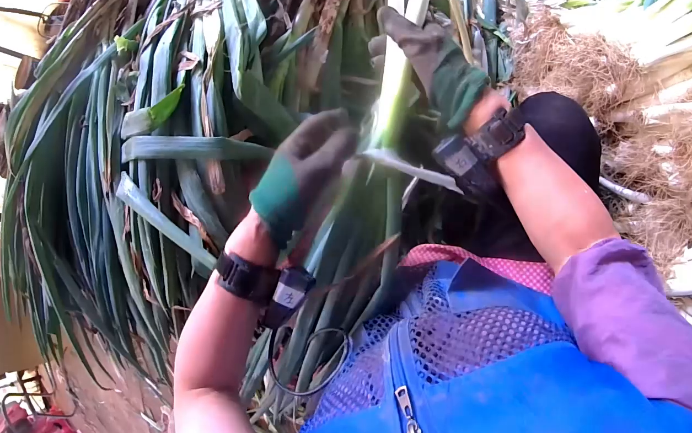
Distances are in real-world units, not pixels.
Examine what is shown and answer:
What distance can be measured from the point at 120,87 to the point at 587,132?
2.316 feet

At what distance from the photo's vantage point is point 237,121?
17.15 inches

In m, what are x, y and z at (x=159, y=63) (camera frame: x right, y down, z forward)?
(-0.286, -0.224, 0.416)

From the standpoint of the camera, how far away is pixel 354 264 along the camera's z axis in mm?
390

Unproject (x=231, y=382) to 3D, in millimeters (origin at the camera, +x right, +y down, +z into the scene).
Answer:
(-131, 183, 329)

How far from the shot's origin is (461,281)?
11.53 inches

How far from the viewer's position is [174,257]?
1.447 ft

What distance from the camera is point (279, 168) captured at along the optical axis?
1.078 ft

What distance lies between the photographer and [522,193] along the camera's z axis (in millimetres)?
311

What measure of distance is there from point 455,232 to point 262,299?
62.0 centimetres

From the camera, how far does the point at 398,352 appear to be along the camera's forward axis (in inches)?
9.61

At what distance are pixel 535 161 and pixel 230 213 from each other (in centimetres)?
36.8

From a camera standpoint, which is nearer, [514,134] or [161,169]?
[514,134]

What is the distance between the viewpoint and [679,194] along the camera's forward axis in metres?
0.304

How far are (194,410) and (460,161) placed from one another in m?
0.363

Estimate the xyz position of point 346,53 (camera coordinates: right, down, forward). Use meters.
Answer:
(-0.005, -0.319, 0.611)

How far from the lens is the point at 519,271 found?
406 mm

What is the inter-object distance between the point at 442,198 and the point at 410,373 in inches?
23.26

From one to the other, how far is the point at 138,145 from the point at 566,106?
576mm

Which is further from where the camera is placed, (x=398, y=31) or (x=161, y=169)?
(x=161, y=169)
